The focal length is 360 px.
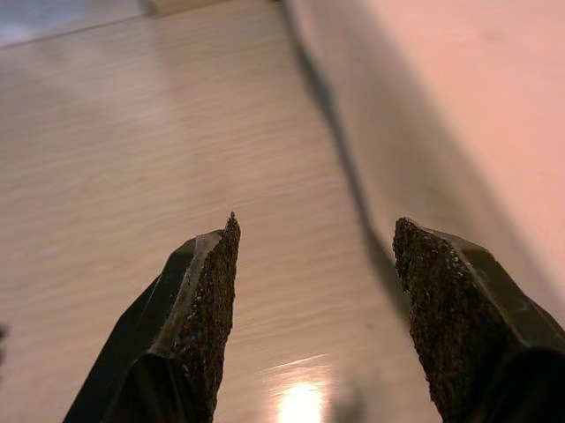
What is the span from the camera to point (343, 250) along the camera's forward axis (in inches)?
30.86

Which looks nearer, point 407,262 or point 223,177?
point 407,262

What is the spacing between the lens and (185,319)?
63 mm

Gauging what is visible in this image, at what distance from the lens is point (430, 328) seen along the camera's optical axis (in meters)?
0.082

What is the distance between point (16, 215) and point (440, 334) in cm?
114.7

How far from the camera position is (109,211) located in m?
0.904

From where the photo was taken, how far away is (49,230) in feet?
2.920

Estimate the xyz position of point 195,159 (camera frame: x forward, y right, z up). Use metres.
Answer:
(0.940, -0.227, 0.127)

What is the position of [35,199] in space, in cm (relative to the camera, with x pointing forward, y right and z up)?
(96.9, -66.6, 2.2)

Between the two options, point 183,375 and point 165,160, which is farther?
point 165,160

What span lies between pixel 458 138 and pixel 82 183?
3.114ft

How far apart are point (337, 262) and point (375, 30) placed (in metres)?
0.481

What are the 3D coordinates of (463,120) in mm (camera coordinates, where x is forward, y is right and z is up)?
(321, 161, 78)

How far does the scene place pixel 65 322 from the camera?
777 mm

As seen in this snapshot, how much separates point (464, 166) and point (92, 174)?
3.119ft

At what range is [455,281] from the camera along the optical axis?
72mm

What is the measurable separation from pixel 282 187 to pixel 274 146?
0.123 meters

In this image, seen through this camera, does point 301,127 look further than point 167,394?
Yes

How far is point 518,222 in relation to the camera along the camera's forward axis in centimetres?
26.1

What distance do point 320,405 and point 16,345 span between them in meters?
0.660

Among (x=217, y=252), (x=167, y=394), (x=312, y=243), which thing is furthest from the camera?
(x=312, y=243)

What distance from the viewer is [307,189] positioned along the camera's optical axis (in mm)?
835

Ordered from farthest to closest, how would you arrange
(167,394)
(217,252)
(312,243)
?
(312,243) → (217,252) → (167,394)
